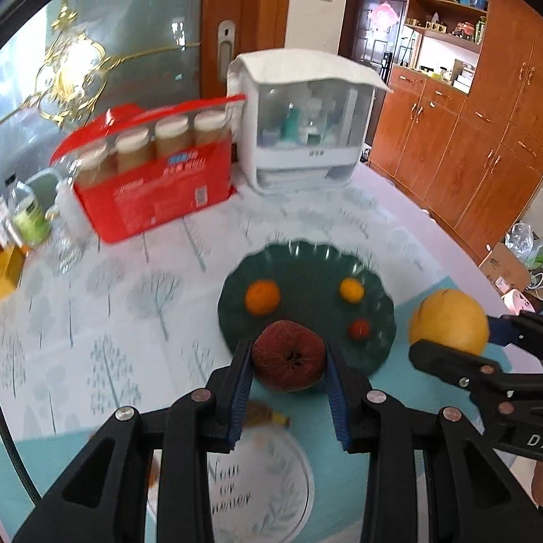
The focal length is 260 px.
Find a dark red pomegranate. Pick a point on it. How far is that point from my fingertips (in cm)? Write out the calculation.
Where the fingertips would meet: at (283, 349), depth ≈ 13.1 cm
Dark red pomegranate: at (288, 359), depth ≈ 10.3 cm
Forward = object depth - fingertip depth = 10.3 - 13.1 = -2.8 cm
Right of the fingertips ≈ 0.2 cm
Down from the fingertips ≈ -0.3 cm
Distance = √(forward² + right² + down²) = √((-2.8)² + 0.2² + (-0.3)²) = 2.8 cm
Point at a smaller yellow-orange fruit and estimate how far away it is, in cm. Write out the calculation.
Location: (352, 289)
Opposite edges: (352, 277), (352, 303)
Apparent size = 303 - 277 = 26 px
Physical size ≈ 3.6 cm
Distance from the camera = focal length · physical size / apparent size = 260 · 3.6 / 26 = 36.0 cm
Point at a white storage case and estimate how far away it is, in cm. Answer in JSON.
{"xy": [302, 126], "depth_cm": 42.7}
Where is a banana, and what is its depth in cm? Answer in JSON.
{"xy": [265, 415], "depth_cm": 25.5}
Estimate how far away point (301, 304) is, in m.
0.360
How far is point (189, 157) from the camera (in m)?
0.363
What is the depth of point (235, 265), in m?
0.402
